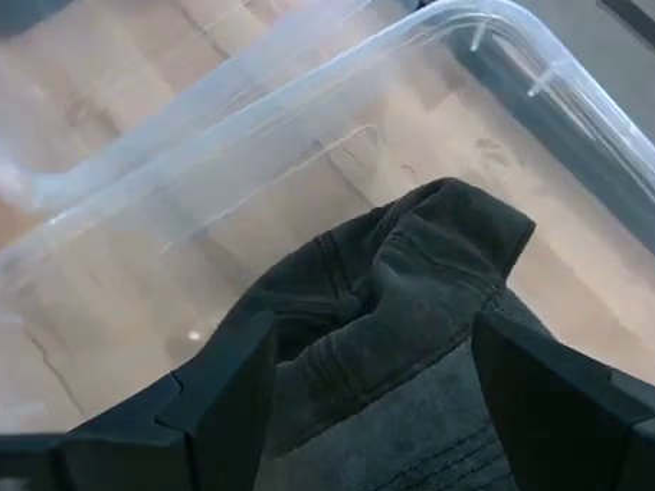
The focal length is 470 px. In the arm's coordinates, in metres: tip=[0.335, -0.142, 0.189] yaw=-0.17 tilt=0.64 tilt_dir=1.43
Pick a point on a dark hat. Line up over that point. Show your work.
Dark hat: at (385, 317)
Going straight down, the gripper lands at: (369, 362)
Offset right in the image ≈ 0.007 m
Offset up in the image ≈ 0.018 m
Image right, in the arm's axes = (cos(yaw), sin(yaw)) = (cos(-0.17), sin(-0.17)) = (0.986, -0.169)
Image up, in the arm's axes = (-sin(yaw), cos(yaw)) = (0.169, 0.986)
Move = offset right × image right + offset up × image up = 0.007 × (0.986, -0.169) + 0.018 × (0.169, 0.986) = (0.010, 0.017) m
Goal = tip + move = (0.335, -0.142) + (0.010, 0.017) = (0.345, -0.125) m
Distance to move = √(0.010² + 0.017²) = 0.01972 m
Already lined up (within 0.02 m)? 0.01972 < 0.02, so yes
